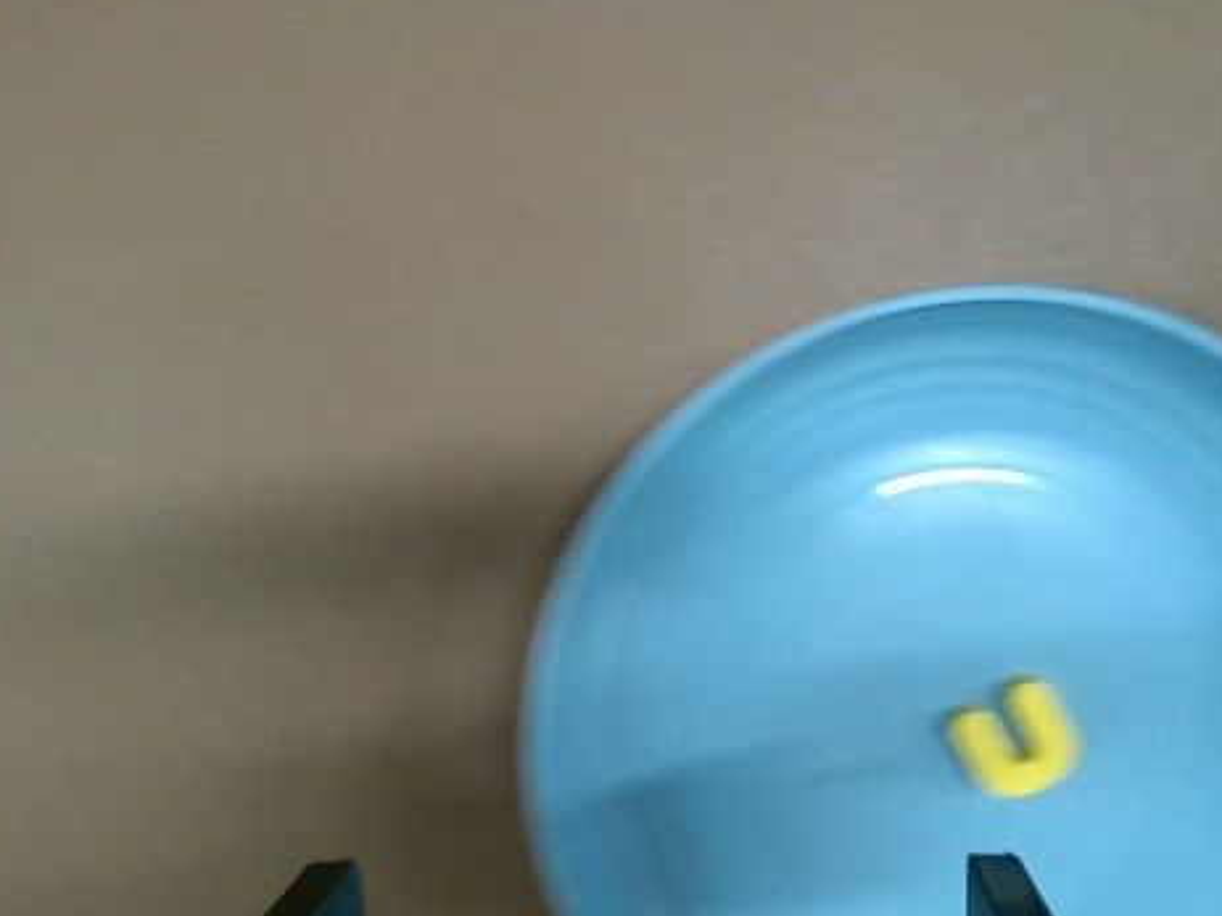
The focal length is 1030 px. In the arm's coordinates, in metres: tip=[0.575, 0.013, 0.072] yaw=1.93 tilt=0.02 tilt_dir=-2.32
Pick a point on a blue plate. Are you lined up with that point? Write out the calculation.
Blue plate: at (948, 494)
Spot straight below the gripper: (687, 730)
Error right in the image ≈ 0.061 m
Error up in the image ≈ 0.053 m
Image right, in the arm's axes = (cos(yaw), sin(yaw)) = (cos(1.93), sin(1.93)) = (-0.352, 0.936)
Image up, in the arm's axes = (-sin(yaw), cos(yaw)) = (-0.936, -0.352)
Move = error right · image right + error up · image up = 0.061 · (-0.352, 0.936) + 0.053 · (-0.936, -0.352) = (-0.071, 0.038) m
Goal = tip + move = (0.575, 0.013) + (-0.071, 0.038) = (0.504, 0.051) m
Length of the move = √((-0.071)² + 0.038²) = 0.081 m
Lined up (within 0.02 m)? 0.081 ≥ 0.02, so no
